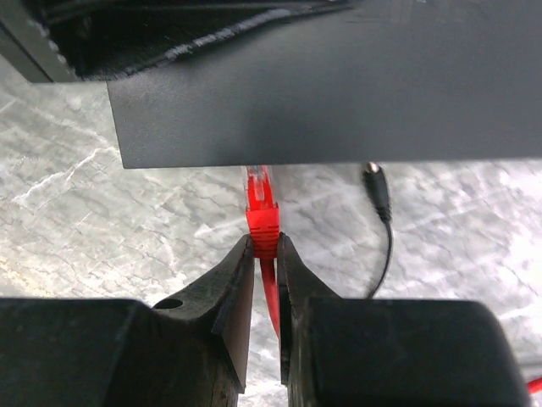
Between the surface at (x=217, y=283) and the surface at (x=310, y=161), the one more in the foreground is the surface at (x=217, y=283).
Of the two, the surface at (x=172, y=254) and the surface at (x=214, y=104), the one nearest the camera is the surface at (x=214, y=104).
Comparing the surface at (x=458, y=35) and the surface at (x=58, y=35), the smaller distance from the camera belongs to the surface at (x=58, y=35).
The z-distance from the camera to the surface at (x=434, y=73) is 10.5 centimetres.
